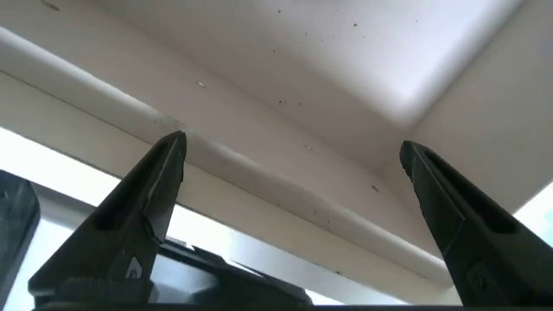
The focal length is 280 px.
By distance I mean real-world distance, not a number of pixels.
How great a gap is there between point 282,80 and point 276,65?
1.6 cm

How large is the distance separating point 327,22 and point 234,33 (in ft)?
0.270

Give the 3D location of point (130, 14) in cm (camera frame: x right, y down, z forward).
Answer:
(-12.2, -11.9, 23.8)

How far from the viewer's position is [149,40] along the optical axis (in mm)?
239

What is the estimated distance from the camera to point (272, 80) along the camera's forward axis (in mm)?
271

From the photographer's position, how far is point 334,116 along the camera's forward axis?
0.956 ft

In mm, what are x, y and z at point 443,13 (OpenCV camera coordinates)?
(149, -125, 249)

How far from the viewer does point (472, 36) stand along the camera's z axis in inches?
10.09

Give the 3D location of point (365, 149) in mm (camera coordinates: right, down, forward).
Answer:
(98, -6, 309)

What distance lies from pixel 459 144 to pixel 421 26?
0.113 metres

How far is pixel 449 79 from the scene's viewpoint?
0.277m

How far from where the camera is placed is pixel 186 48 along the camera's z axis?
25.3 cm

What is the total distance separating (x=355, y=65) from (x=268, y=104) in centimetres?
9.2

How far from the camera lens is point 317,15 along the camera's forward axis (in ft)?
0.810

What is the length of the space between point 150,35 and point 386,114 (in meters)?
0.238

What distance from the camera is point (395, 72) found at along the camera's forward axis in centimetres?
27.4

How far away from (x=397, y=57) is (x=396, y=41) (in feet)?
0.050

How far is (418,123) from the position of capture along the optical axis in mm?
301
